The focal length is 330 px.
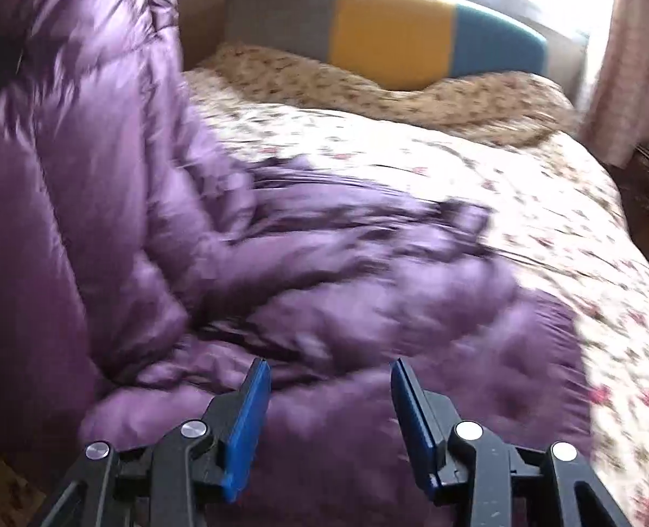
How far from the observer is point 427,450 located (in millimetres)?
64

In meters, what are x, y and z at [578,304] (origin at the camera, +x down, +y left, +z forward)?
(0.037, -0.254, 0.260)

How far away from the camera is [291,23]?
848mm

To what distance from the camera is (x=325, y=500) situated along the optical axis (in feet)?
0.361

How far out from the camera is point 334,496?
11.1cm

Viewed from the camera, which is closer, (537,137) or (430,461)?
(430,461)

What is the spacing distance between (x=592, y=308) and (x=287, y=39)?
1.046 metres

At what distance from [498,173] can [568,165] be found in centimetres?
54.9

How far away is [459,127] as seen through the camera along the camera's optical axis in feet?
3.070

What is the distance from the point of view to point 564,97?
0.824 meters

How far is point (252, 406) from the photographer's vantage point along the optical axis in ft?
0.278

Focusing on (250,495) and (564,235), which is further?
(564,235)

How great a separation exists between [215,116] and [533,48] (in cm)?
107.5

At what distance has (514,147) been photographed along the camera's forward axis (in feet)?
2.878

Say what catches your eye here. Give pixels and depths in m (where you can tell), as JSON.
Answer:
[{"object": "purple jacket", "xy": [122, 226]}, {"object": "bed", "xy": [517, 205], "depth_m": 0.382}]

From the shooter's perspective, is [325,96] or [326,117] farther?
[325,96]

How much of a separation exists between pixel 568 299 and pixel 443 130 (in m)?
0.817

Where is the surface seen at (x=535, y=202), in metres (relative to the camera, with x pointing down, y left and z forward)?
(-0.091, -0.297, 0.399)
